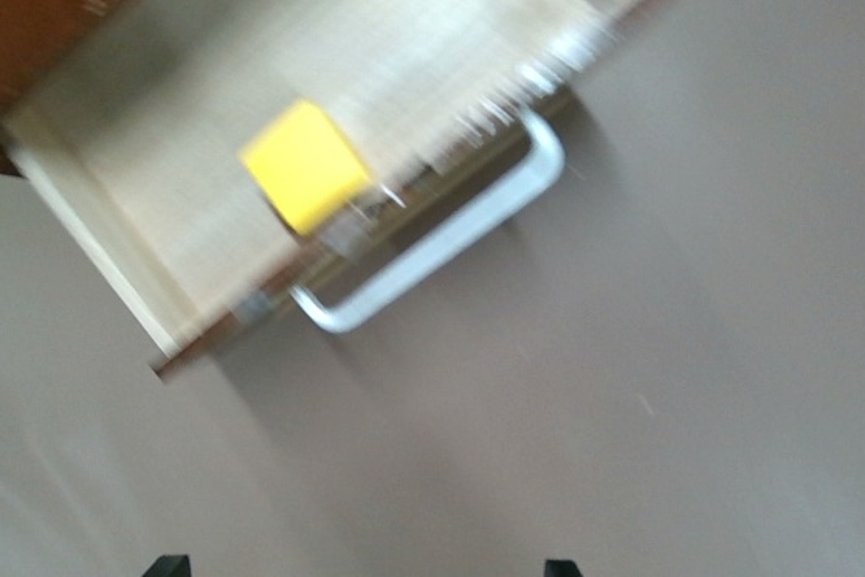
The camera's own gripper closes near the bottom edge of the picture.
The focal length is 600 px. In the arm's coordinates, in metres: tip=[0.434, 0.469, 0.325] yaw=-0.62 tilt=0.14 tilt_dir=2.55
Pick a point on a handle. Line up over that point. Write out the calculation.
Handle: at (441, 255)
Going straight down, the gripper lands at: (453, 380)
Error right in the picture ≈ 0.000 m
Error up in the picture ≈ 0.096 m
Picture right, in the arm's axes = (cos(yaw), sin(yaw)) = (cos(-0.62), sin(-0.62)) = (0.814, -0.581)
Picture up, in the arm's axes = (-sin(yaw), cos(yaw)) = (0.581, 0.814)
Move = error right × picture right + error up × picture up = 0.000 × (0.814, -0.581) + 0.096 × (0.581, 0.814) = (0.056, 0.078) m
Target = tip + move = (0.434, 0.469) + (0.056, 0.078) = (0.490, 0.547) m
Distance to move = √(0.056² + 0.078²) = 0.096 m
Already lined up (within 0.02 m)? 0.096 ≥ 0.02, so no
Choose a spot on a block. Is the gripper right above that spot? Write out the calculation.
Block: at (307, 166)
Going straight down, the gripper lands at: (453, 380)
Error right in the picture ≈ -0.069 m
Error up in the picture ≈ 0.143 m
Picture right, in the arm's axes = (cos(yaw), sin(yaw)) = (cos(-0.62), sin(-0.62)) = (0.814, -0.581)
Picture up, in the arm's axes = (-sin(yaw), cos(yaw)) = (0.581, 0.814)
Move = error right × picture right + error up × picture up = -0.069 × (0.814, -0.581) + 0.143 × (0.581, 0.814) = (0.027, 0.156) m
Target = tip + move = (0.434, 0.469) + (0.027, 0.156) = (0.461, 0.625) m
Distance to move = √(0.027² + 0.156²) = 0.158 m
Lined up (within 0.02 m)? 0.158 ≥ 0.02, so no
